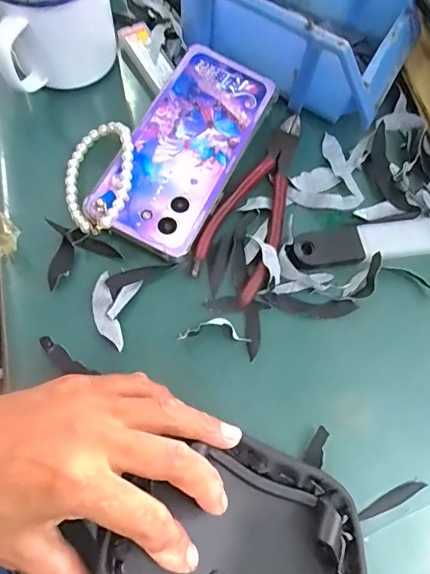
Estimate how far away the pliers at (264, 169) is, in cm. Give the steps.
Opposite edges: (298, 115), (241, 308)
Actual size parallel to the image plane ≈ 14.5 cm
Size in the image = sqrt((298 - 241)^2 + (308 - 115)^2) = 201 px
Focal length ≈ 450 px
Depth = focal length * actual size / size in the image = 450 * 14.5 / 201 = 32.5 cm
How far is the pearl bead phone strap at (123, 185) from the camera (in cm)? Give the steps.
Opposite edges: (103, 124), (95, 234)
Actual size parallel to the image plane ≈ 7.8 cm
Size in the image = sqrt((103 - 95)^2 + (234 - 124)^2) = 110 px
Depth = focal length * actual size / size in the image = 450 * 7.8 / 110 = 31.9 cm
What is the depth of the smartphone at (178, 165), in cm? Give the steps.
Opposite edges: (233, 62), (130, 239)
Actual size parallel to the image plane ≈ 14.9 cm
Size in the image = sqrt((233 - 130)^2 + (239 - 62)^2) = 205 px
Depth = focal length * actual size / size in the image = 450 * 14.9 / 205 = 32.7 cm
